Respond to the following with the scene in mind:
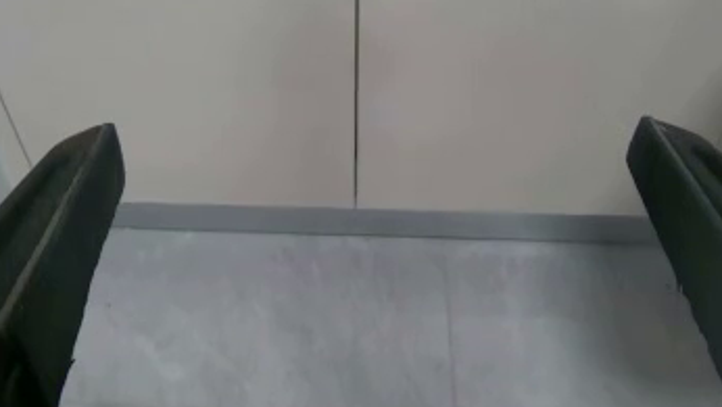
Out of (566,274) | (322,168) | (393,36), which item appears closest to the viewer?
(393,36)

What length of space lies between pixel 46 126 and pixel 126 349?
282mm

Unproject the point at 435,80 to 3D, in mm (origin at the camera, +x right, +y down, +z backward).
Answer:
(72, -122, -682)

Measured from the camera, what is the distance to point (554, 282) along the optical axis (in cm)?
89.7

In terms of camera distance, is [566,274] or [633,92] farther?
[566,274]

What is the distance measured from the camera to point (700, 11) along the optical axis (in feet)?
2.034

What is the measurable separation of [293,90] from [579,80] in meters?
0.282

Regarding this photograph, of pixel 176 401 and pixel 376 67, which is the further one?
pixel 176 401

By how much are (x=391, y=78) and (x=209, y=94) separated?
0.611 ft

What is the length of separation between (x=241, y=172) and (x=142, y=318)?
23.6 cm

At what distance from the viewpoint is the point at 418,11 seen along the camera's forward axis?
0.625m

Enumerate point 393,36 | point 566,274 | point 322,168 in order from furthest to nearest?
point 566,274 → point 322,168 → point 393,36

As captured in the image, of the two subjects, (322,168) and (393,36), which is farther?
(322,168)

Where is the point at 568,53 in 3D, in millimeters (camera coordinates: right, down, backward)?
(195, -143, -655)

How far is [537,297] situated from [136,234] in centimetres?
53.8

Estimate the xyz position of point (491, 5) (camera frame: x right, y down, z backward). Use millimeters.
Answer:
(116, -178, -618)

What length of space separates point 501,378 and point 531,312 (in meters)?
0.103

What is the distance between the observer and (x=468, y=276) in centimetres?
90.4

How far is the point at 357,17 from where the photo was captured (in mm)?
631

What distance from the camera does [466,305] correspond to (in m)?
0.874

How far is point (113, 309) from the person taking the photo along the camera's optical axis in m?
0.863

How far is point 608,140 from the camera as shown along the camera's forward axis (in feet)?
2.414

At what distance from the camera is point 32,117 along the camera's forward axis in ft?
2.376
